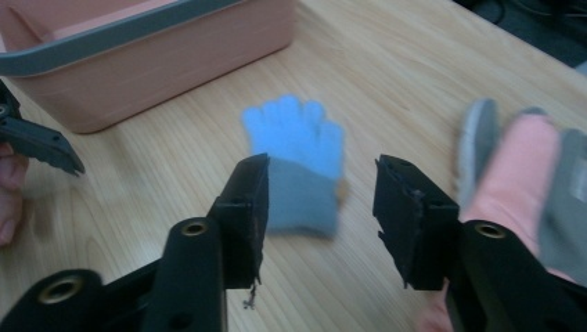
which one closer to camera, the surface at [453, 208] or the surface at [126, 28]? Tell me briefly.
The closer one is the surface at [453, 208].

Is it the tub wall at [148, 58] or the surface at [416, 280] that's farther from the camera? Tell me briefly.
That would be the tub wall at [148, 58].

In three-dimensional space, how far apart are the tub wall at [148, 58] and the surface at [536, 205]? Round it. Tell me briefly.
About 12 inches apart.

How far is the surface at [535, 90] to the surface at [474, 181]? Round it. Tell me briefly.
That's roughly 7 inches.

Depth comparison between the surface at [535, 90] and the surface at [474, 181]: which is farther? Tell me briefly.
The surface at [535, 90].

